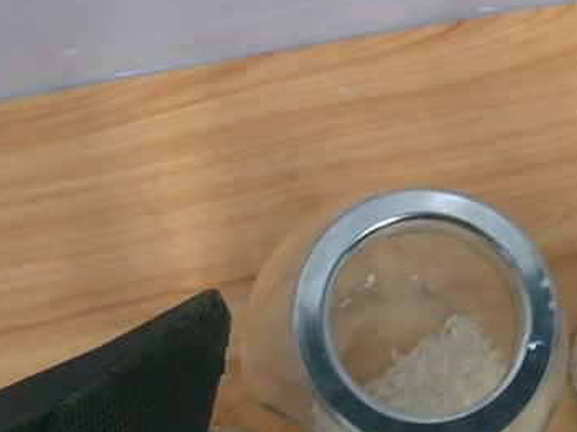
**farther from camera: pixel column 272, row 142 or pixel column 112, row 373?**
Pixel column 272, row 142.

**Work out how far pixel column 472, row 416 is from the camera's viewpoint.**
16.6 centimeters.

**Give the 3D distance separating pixel column 429, row 293 and pixel column 272, row 142.**
9.0 centimeters.

**what is distance of pixel column 193, row 238 to the camera**
29.4 centimeters.

**Camera distance of pixel column 27, row 63?**
29.6 centimeters.

